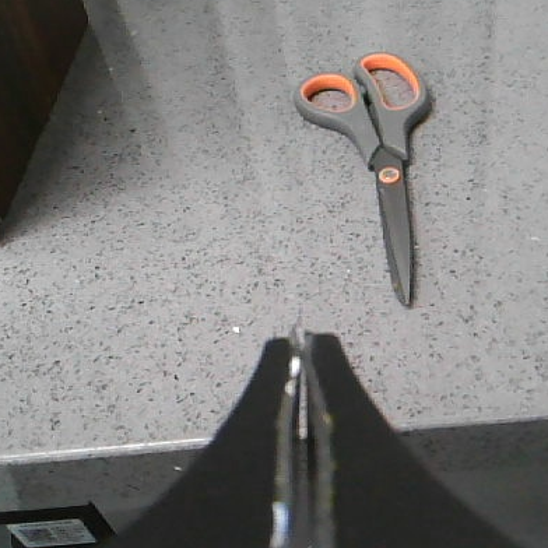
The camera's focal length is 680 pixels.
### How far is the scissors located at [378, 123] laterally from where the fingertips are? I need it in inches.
My estimate is 1.9 inches right.

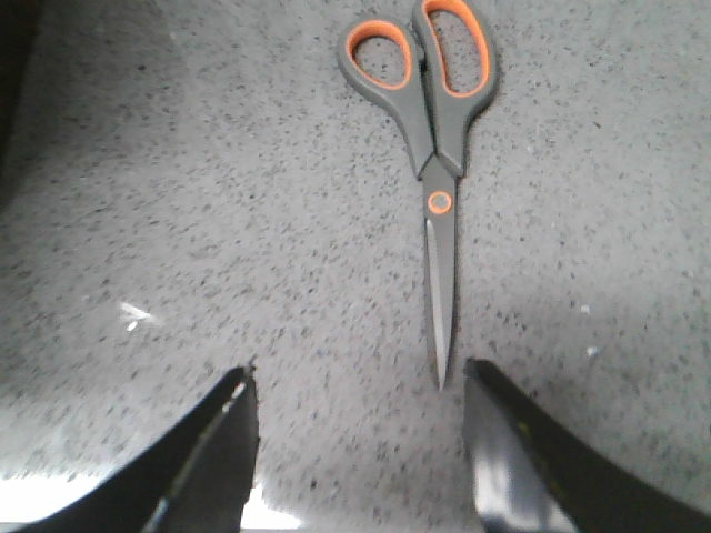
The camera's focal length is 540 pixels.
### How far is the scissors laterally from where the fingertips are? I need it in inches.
My estimate is 1.5 inches right.

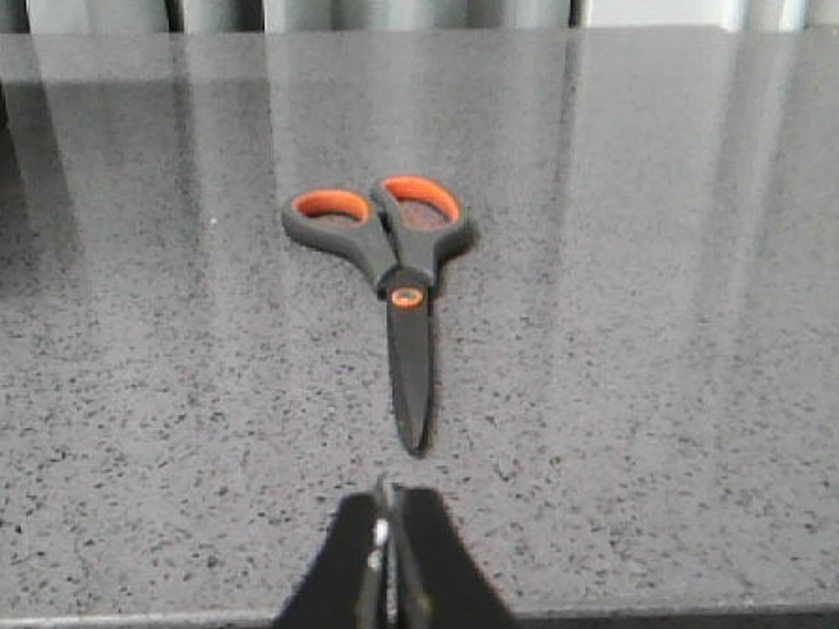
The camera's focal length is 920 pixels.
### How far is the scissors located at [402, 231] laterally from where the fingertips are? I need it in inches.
My estimate is 0.3 inches right.

